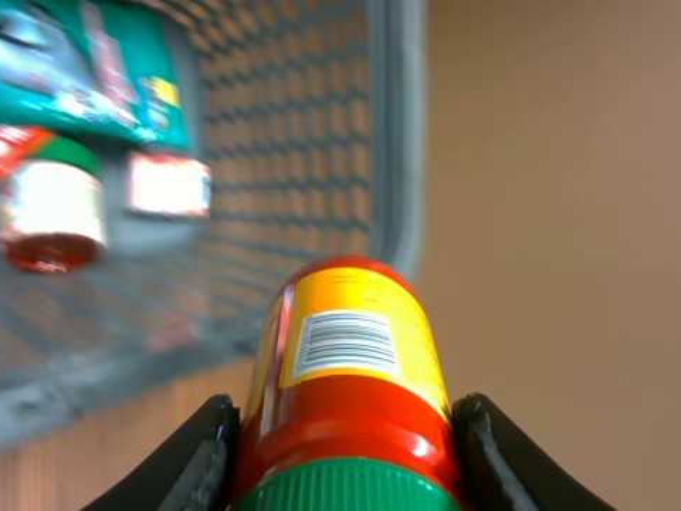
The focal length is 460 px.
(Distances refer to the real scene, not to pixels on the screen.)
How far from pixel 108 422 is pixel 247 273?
8.64 inches

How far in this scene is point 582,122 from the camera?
561 mm

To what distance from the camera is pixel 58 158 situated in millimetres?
332

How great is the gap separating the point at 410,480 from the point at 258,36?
43.5 centimetres

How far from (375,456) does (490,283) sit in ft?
2.060

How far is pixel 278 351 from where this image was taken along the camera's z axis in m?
0.095

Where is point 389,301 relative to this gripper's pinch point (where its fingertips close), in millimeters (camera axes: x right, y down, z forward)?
(11, -23, 10)

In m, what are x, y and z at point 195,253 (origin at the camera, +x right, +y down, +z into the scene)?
(-0.146, -0.002, 0.465)

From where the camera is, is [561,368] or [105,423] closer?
[105,423]

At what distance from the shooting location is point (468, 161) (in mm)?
669

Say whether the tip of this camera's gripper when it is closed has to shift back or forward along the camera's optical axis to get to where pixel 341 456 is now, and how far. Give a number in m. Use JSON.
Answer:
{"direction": "back", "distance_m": 0.029}

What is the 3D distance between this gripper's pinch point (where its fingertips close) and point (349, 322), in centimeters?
2.0

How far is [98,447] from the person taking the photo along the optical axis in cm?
46.7

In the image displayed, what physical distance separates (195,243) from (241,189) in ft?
0.250

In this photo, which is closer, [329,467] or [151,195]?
[329,467]

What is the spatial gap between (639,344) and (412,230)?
0.354 meters

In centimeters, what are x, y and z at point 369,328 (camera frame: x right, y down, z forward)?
(0.6, 1.5, 9.4)

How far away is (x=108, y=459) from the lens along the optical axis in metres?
0.475

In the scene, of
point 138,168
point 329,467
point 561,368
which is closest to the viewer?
point 329,467

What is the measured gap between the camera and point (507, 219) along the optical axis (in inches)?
25.08

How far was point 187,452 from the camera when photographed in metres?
0.067

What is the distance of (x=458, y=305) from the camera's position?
69.3 centimetres

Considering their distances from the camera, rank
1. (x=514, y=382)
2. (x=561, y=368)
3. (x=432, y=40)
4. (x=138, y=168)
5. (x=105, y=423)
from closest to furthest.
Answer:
(x=138, y=168) → (x=105, y=423) → (x=561, y=368) → (x=514, y=382) → (x=432, y=40)

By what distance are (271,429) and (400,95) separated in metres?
0.293

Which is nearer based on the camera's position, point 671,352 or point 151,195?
point 151,195

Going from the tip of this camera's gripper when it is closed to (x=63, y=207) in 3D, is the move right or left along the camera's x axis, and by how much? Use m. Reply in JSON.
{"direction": "left", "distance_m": 0.193}

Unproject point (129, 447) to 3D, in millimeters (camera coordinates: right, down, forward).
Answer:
(-226, 206, 493)
